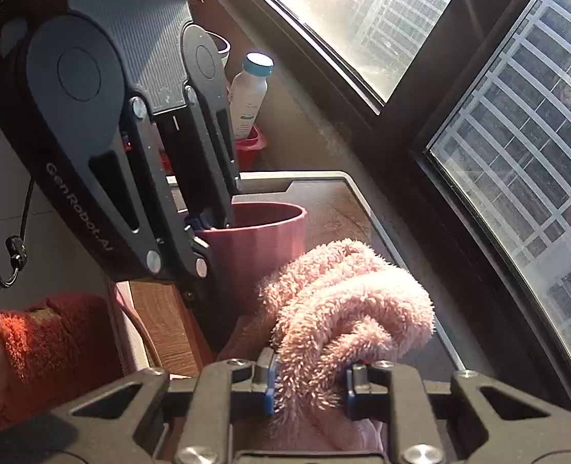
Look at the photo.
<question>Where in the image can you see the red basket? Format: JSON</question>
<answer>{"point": [251, 148]}</answer>
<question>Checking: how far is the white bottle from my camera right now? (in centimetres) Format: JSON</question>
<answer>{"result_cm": 50}</answer>
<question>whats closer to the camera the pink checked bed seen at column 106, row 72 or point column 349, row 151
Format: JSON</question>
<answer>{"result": null}</answer>
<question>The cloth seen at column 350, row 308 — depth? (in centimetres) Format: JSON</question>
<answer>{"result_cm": 12}</answer>
